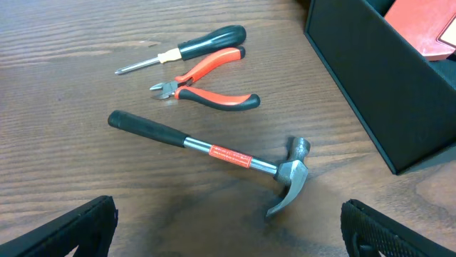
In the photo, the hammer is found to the right of the gripper.
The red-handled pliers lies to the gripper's left.
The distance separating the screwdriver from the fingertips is 0.204 m.
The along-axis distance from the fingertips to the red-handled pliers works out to 0.149 m.
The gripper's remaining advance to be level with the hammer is 0.070 m.
